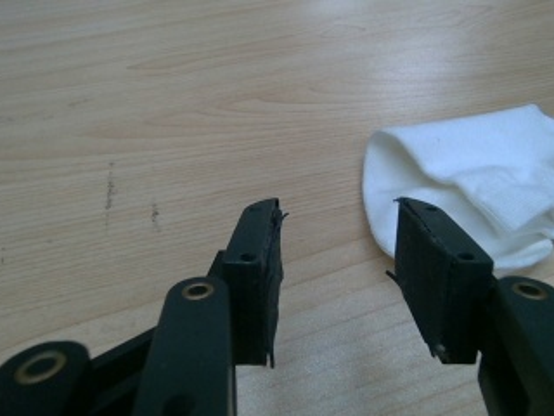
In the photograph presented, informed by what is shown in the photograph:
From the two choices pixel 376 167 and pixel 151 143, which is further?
pixel 151 143

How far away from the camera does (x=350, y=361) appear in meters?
0.131

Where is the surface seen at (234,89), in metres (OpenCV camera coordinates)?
(-0.024, -0.069, 0.221)

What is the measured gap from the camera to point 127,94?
22.3cm

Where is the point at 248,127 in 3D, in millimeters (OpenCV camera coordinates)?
(-15, -43, 202)

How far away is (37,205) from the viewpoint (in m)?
0.180

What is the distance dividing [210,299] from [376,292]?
9.4cm

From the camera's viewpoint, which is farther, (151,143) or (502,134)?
(151,143)

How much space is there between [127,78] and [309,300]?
6.95 inches

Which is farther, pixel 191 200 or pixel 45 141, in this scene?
pixel 45 141

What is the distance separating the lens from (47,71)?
0.241 meters

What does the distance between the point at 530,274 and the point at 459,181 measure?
0.047 meters

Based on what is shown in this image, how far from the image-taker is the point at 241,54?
0.240m

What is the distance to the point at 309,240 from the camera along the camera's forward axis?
160mm

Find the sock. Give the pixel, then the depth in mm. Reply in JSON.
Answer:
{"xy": [504, 182], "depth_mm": 147}

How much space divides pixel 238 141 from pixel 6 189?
0.370 ft

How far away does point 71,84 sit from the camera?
23.3cm

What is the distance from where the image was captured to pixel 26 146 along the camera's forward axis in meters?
0.203
